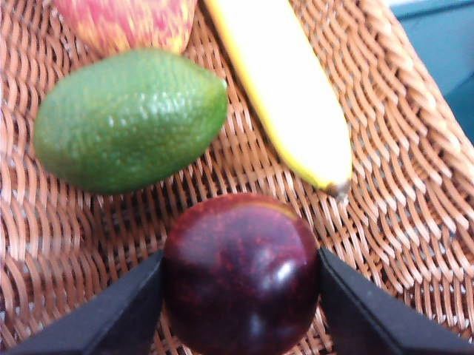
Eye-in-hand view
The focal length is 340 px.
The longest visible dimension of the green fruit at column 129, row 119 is 88 mm.
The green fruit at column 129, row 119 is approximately 56 mm in width.
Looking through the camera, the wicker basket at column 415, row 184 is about 151 mm away.
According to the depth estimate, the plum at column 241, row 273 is 98 mm from the camera.
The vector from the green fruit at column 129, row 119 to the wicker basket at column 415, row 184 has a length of 126 mm.
